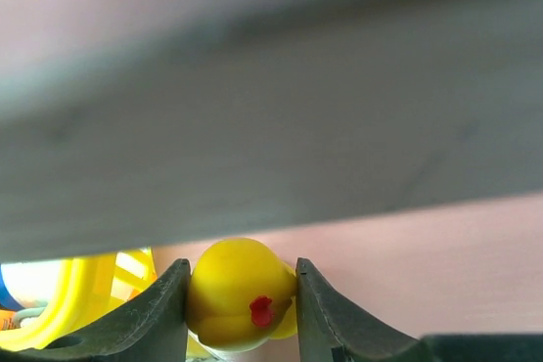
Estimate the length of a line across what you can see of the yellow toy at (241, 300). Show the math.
Real size ≈ 3.7 cm
Opposite edges: (241, 238), (241, 350)
Apparent size = 350 - 238 = 112 px
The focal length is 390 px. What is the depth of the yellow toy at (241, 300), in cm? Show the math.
Depth = focal length × real size / apparent size = 390 × 3.7 / 112 = 12.9 cm
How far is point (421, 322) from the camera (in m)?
0.148
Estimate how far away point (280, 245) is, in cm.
18.1
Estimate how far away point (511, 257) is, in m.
0.150
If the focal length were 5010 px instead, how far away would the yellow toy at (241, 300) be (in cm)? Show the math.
Depth = focal length × real size / apparent size = 5010 × 3.7 / 112 = 165.5 cm
